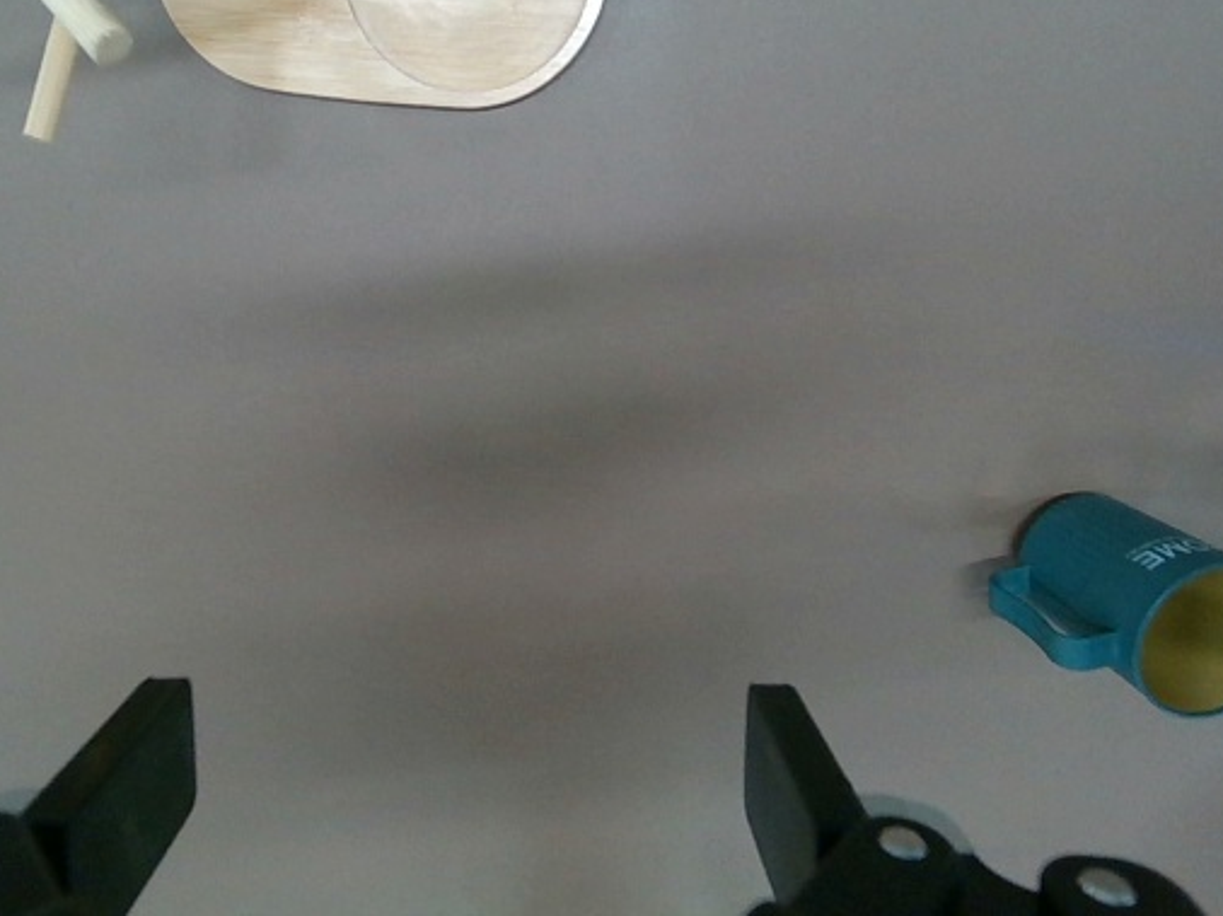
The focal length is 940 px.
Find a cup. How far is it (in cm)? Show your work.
Location: (1127, 588)
Endpoints: (1114, 669), (1179, 529)
Span in pixels = sqrt((1179 - 1114)**2 + (669 - 529)**2) = 154 px
True span ~ 7.8 cm
Distance = focal length * true span / span in pixels = 940 * 7.8 / 154 = 47.6 cm
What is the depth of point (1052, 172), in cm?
47.6
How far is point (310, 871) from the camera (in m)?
0.58
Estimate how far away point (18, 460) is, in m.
0.52
